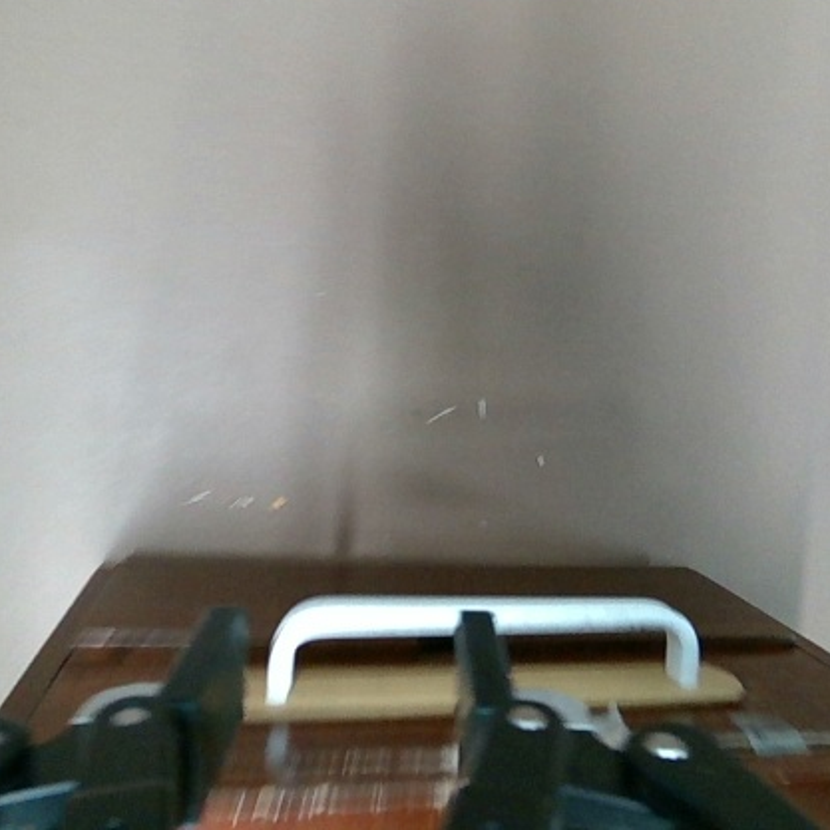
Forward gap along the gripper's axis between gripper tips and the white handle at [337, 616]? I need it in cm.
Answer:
12.0
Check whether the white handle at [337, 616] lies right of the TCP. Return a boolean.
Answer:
false
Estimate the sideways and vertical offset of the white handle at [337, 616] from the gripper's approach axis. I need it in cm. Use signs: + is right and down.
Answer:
-1.3, 4.4
